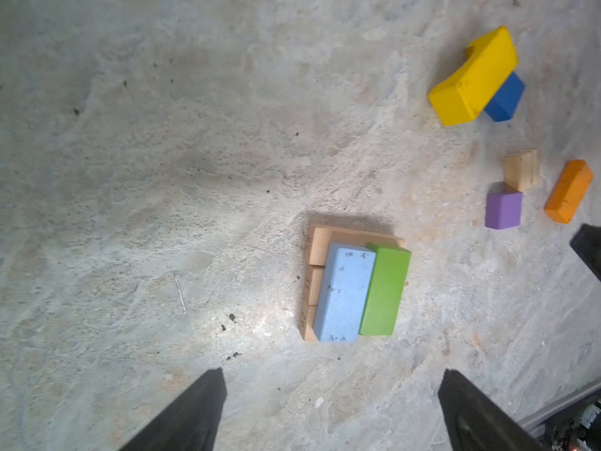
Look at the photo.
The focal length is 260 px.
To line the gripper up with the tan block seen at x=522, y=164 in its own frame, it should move 0.175 m to the right and 0.033 m up.
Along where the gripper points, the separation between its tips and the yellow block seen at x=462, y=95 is 0.138 m.
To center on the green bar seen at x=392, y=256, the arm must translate right.
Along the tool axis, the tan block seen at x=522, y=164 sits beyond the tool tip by 0.175 m.
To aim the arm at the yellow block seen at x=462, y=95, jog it 0.092 m to the right and 0.086 m up.
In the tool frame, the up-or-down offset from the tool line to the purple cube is 0.004 m up.
